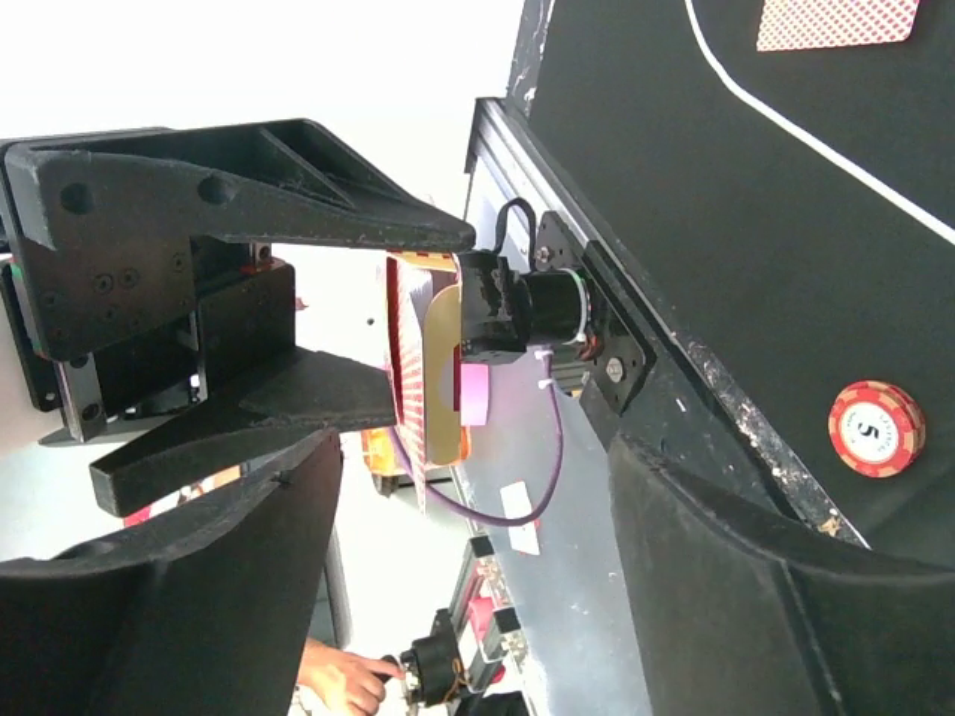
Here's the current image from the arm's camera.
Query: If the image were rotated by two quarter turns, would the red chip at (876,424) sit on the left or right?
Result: left
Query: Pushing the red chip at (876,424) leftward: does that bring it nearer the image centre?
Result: yes
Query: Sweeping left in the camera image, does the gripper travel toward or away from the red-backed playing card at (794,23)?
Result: away from
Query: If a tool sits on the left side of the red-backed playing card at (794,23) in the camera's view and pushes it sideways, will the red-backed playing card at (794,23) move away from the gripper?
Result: yes
